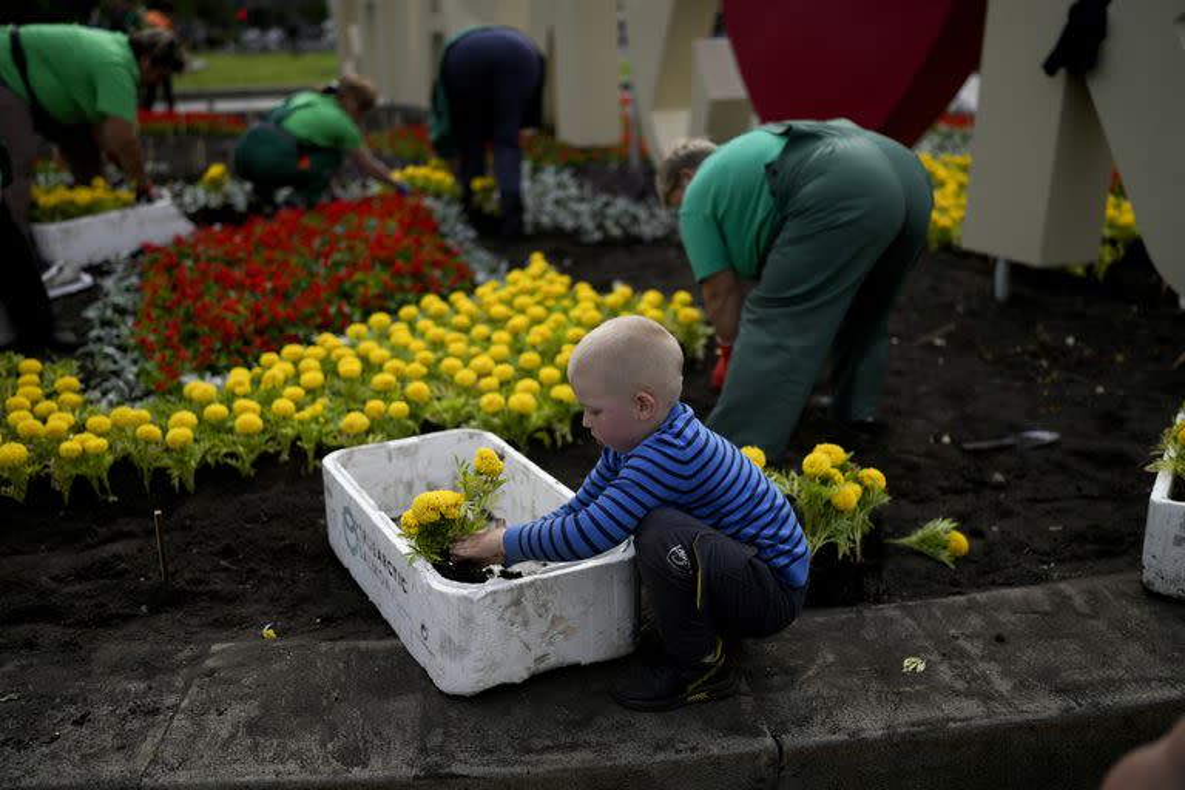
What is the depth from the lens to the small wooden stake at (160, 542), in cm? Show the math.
Opposite edges: (157, 508), (164, 584)
Physical span parallel to the image plane ~ 22.1 cm
Apparent span = sqrt((164 - 157)**2 + (584 - 508)**2) = 76 px
Focal length ~ 1090 px
Depth = focal length * physical span / apparent span = 1090 * 22.1 / 76 = 317.0 cm
